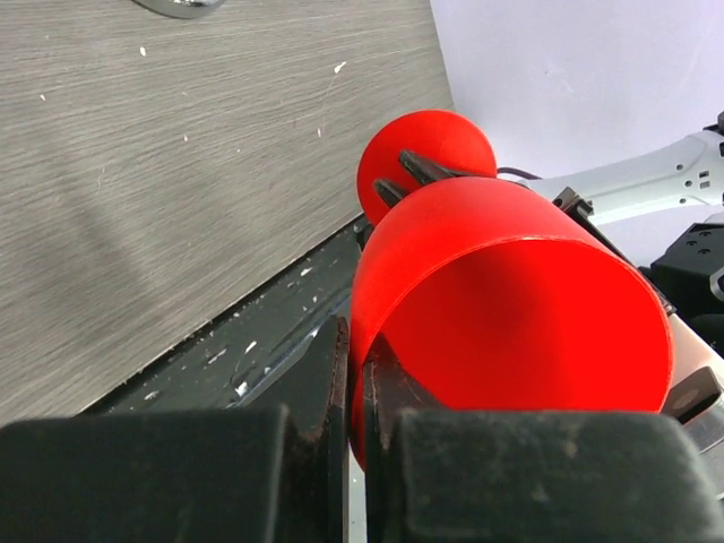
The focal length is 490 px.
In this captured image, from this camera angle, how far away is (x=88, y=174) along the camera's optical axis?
0.993 ft

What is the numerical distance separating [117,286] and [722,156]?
0.517 meters

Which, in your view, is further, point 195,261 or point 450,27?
point 450,27

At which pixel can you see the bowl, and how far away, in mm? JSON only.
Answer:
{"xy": [501, 306], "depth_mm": 175}

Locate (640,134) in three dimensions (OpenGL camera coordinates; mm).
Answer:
(407, 200, -702)

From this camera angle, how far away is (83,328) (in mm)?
295

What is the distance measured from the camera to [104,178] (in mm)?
310

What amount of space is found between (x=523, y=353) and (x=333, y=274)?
0.339 m

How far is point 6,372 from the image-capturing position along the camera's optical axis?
0.261 metres

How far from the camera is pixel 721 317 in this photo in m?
0.247

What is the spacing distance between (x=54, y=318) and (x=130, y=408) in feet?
0.246

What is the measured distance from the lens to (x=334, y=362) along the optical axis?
0.105 metres

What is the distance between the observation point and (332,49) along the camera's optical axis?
515 mm

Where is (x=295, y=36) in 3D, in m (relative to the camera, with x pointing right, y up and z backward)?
(-0.063, 0.225, -0.469)

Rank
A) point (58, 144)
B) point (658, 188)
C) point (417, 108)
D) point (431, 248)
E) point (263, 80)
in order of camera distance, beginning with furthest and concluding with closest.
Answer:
point (417, 108) → point (658, 188) → point (263, 80) → point (58, 144) → point (431, 248)

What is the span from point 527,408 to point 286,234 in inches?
12.64

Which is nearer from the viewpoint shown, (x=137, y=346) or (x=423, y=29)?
(x=137, y=346)

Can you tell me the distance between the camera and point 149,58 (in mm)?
340
